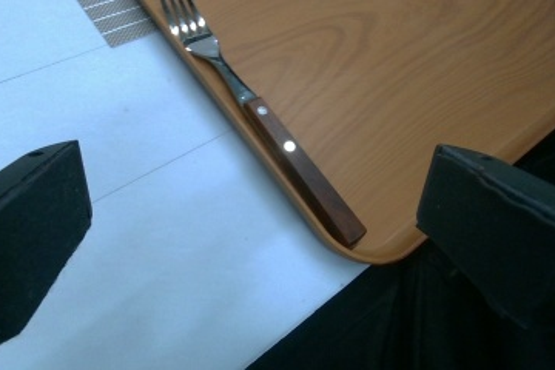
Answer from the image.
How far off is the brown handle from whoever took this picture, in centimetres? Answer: 17.8
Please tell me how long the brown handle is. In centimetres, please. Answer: 10.0
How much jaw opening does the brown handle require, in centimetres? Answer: 1.5
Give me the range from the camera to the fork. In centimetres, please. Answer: 22.2
